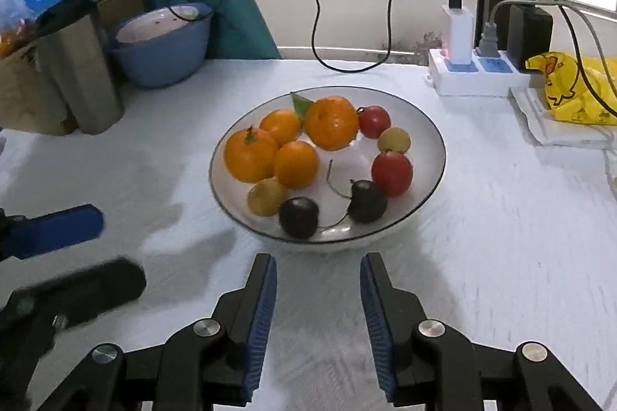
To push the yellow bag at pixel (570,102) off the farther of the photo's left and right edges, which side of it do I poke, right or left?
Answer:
right
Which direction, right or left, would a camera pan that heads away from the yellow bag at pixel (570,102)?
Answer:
left
